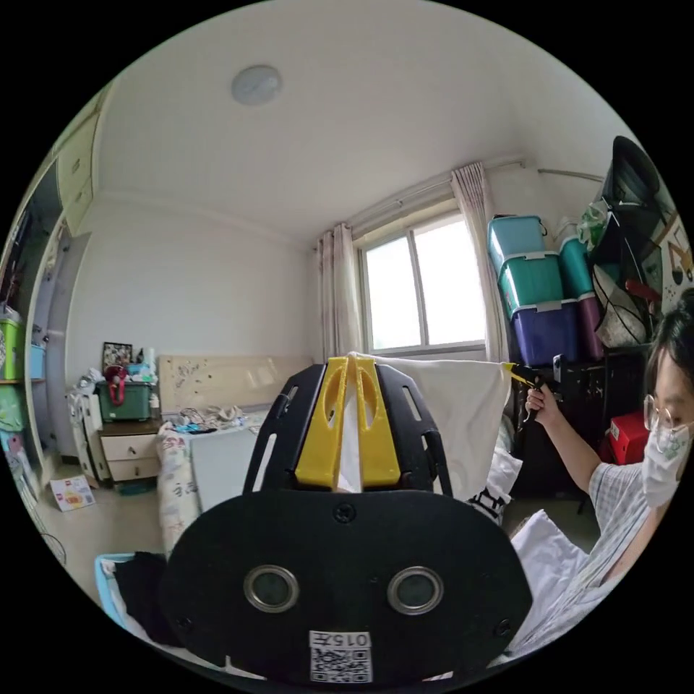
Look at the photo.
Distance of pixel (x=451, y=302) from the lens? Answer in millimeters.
2725 millimeters
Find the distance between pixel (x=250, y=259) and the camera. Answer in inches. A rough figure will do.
130 inches
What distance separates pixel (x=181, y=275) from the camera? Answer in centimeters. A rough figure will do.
237 centimeters
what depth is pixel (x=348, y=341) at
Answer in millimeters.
3460 millimeters
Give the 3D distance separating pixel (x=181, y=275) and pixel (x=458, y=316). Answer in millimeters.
4254 millimeters
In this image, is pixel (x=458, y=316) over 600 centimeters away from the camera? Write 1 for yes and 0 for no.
0
